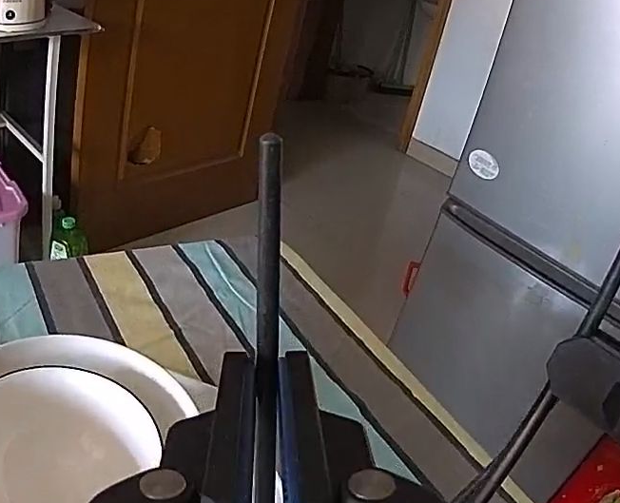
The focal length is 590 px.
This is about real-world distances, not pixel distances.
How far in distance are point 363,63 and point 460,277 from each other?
293.7cm

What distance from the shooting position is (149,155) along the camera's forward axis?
1.664 meters

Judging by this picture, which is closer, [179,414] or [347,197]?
[179,414]

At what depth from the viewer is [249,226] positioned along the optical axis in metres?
2.025

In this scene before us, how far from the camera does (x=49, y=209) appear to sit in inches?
54.22

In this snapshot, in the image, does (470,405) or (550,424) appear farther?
(470,405)

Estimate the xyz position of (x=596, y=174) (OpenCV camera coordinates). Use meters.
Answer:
(0.461, -0.117, 0.853)

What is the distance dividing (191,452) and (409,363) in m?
1.166

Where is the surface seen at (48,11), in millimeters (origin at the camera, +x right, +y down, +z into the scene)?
(-582, -535, 1141)

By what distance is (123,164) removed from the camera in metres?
1.603

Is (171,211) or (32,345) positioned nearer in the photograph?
(32,345)

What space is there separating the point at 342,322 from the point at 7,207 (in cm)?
99.9

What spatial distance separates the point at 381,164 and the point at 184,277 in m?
2.388

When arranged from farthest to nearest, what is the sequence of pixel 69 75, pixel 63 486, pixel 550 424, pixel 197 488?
pixel 69 75 → pixel 550 424 → pixel 63 486 → pixel 197 488

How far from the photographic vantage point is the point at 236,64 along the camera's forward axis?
1.733 meters

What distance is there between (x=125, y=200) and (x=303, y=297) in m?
1.240

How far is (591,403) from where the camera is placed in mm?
137

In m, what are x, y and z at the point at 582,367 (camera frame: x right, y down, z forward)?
(0.072, 0.031, 0.141)

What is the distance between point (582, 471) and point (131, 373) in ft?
3.700

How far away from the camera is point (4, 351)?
319mm

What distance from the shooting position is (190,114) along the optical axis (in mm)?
1704

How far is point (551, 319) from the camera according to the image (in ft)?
3.181

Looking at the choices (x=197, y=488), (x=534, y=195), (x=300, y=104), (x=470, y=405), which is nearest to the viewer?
(x=197, y=488)
